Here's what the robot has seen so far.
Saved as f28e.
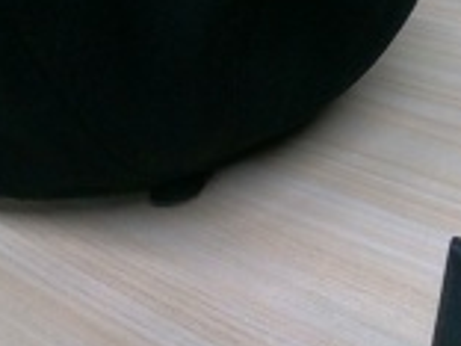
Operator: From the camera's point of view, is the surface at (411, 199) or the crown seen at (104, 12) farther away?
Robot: the surface at (411, 199)
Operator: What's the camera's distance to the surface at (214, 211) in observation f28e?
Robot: about 185 millimetres
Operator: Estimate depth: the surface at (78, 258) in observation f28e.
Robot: about 170 millimetres
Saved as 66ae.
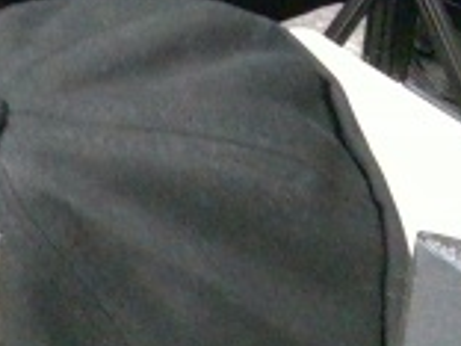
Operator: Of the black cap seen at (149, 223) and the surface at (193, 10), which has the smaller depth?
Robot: the black cap seen at (149, 223)
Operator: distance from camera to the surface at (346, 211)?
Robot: about 181 millimetres
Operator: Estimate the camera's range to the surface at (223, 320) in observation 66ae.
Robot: about 161 millimetres
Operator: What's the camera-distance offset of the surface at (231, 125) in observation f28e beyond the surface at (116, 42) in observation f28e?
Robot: about 29 millimetres
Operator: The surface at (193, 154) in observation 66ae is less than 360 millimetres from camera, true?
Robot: yes
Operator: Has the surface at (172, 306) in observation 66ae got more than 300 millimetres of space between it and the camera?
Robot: no
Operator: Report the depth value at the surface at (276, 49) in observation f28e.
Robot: about 164 millimetres
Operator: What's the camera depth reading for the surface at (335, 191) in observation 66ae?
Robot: about 179 millimetres
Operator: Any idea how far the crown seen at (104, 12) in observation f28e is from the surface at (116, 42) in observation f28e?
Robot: about 7 millimetres
